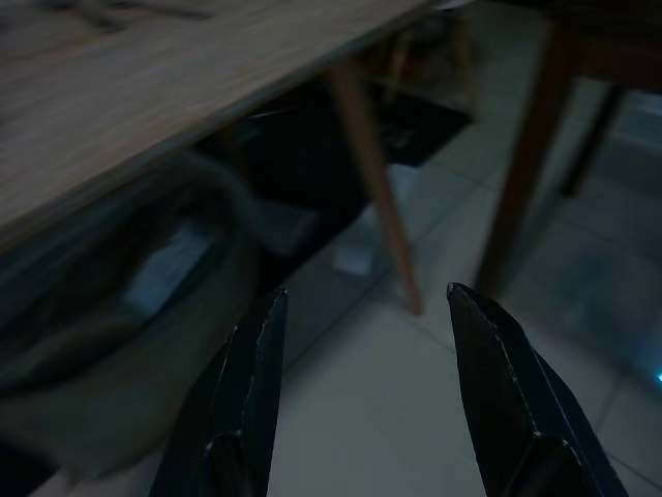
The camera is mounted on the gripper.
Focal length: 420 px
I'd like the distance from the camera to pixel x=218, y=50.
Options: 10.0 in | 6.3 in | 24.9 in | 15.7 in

15.7 in

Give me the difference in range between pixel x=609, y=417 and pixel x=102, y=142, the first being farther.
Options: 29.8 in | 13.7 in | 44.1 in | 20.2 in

20.2 in

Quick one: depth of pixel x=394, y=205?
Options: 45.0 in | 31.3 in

31.3 in

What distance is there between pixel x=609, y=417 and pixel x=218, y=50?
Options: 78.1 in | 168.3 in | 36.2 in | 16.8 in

36.2 in

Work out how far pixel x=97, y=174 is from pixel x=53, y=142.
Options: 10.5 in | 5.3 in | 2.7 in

2.7 in

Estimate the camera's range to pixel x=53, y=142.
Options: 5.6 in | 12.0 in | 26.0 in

12.0 in

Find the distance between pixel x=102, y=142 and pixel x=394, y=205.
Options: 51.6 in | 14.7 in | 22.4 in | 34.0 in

22.4 in

